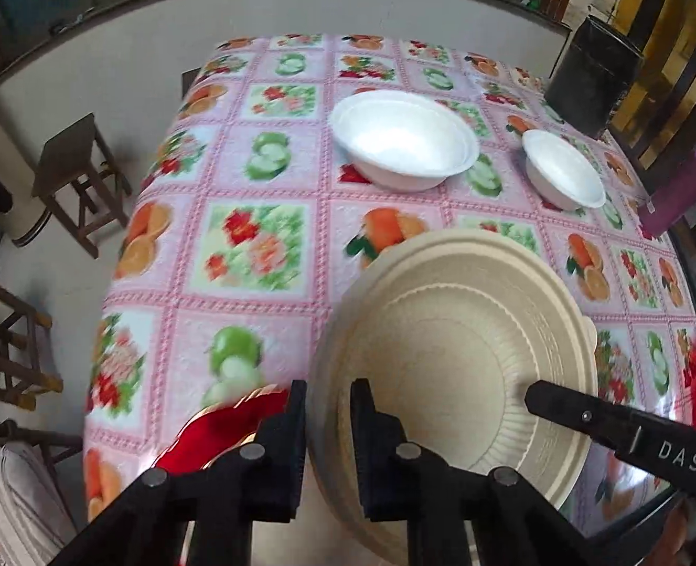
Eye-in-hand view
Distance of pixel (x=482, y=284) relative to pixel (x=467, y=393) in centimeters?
5.8

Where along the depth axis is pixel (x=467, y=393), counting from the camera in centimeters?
15.6

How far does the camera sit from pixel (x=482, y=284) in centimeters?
15.9

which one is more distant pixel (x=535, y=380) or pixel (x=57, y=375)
pixel (x=57, y=375)

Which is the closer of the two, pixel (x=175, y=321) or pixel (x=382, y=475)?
pixel (x=382, y=475)

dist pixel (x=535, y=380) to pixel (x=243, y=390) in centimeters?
19.3

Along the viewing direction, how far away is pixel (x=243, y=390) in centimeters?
21.5

